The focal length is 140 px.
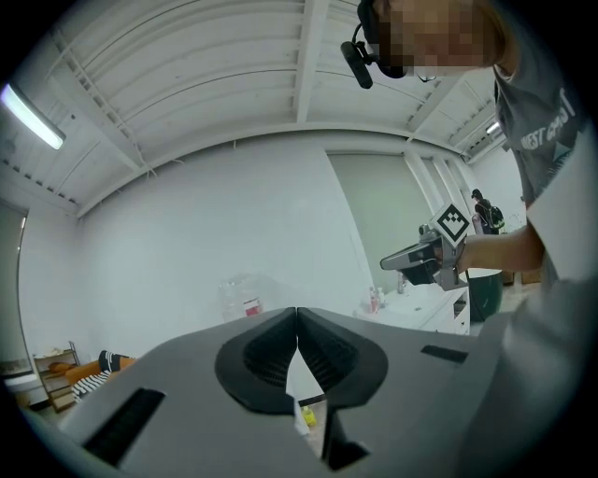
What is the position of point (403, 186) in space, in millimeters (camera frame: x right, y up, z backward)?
(1385, 700, -1544)

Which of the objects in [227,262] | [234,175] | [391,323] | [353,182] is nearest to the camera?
[391,323]

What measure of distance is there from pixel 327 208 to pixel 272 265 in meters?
0.660

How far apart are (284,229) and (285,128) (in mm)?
1040

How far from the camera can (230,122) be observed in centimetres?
108.2

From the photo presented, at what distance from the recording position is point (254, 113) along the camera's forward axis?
42.97 inches

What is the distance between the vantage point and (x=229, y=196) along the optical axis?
1.126 meters

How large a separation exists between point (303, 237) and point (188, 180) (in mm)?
1258

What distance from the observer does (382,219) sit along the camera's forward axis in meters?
1.371

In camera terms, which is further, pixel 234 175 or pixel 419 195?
pixel 419 195

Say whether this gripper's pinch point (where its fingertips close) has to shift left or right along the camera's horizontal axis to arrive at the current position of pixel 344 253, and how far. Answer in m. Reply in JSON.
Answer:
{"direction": "right", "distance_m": 0.366}

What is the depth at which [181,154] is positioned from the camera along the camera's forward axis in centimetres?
105.4

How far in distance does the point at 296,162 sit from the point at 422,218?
1.706m

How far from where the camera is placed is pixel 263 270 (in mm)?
1015

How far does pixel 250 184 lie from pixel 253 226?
1.315ft

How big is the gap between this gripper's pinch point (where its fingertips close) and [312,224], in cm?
104.7

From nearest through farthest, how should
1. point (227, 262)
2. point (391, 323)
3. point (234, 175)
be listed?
point (391, 323)
point (227, 262)
point (234, 175)

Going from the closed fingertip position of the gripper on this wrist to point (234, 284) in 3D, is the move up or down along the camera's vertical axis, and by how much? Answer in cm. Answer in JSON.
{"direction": "down", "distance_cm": 20.0}

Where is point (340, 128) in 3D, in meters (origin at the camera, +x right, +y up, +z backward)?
(0.478, 1.250, -1.311)

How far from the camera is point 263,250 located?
1050 millimetres

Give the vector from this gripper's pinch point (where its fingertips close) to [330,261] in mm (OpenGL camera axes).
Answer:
(244, -125, -970)

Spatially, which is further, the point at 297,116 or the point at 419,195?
the point at 419,195

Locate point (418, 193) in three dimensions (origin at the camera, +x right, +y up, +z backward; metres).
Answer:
(1.665, 0.632, -1.559)

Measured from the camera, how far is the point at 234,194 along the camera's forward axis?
1.134 meters

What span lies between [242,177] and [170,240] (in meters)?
0.855

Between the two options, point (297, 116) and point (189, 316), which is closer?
point (189, 316)

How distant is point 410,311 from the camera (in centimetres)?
84.2
